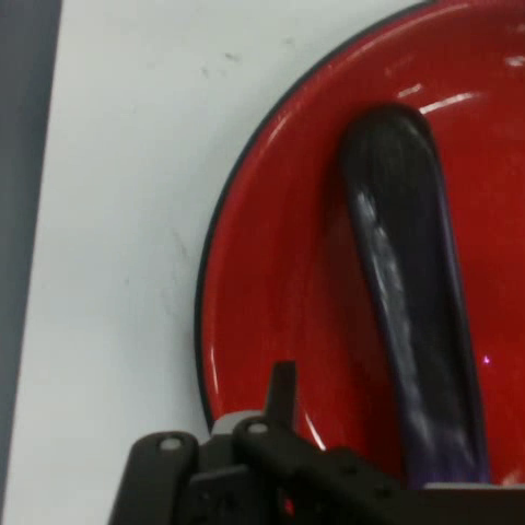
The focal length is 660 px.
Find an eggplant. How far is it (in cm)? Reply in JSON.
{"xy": [411, 318], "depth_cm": 24.7}
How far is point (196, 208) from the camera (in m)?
0.282
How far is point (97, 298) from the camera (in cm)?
28.2
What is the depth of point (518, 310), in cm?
25.7
